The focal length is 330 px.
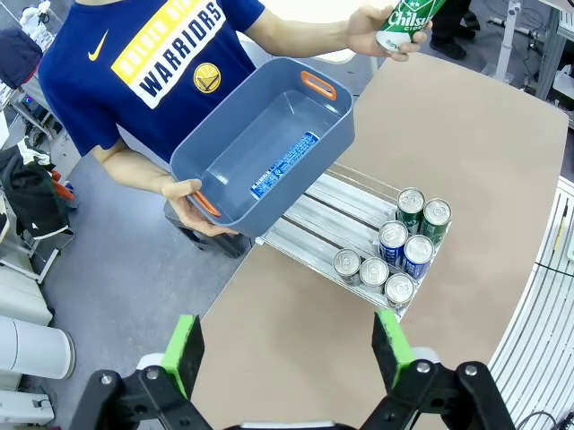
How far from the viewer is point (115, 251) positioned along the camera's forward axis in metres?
2.08

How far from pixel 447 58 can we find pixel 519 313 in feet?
6.41

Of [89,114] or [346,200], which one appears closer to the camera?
[89,114]

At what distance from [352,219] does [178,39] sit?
53.2 cm

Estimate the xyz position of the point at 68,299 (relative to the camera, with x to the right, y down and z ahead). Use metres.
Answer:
(-1.699, 0.640, 2.038)

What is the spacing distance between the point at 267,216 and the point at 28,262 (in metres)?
2.89

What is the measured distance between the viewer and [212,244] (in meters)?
1.83

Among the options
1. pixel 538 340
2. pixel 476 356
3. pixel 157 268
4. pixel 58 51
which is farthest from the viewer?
pixel 157 268

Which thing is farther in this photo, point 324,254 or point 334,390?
point 324,254

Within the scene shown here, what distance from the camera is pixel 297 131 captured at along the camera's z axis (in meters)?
0.57

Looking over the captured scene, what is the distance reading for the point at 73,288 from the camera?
6.782 ft

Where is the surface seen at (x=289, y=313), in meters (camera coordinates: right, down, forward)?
(0.002, 0.211, 0.689)

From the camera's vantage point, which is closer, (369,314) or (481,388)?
(481,388)

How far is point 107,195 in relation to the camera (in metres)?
2.35

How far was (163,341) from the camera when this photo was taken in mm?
1699

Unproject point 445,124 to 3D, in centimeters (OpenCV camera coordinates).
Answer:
(40.6, -24.1, 74.8)

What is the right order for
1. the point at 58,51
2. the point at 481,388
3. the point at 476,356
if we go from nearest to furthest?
the point at 481,388 < the point at 58,51 < the point at 476,356

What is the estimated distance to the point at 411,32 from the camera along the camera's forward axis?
15.98 inches

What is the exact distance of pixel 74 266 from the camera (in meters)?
2.15

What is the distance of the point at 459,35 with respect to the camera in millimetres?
1965

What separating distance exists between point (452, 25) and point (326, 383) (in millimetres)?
2162

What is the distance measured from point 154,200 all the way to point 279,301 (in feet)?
5.71

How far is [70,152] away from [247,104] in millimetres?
3254
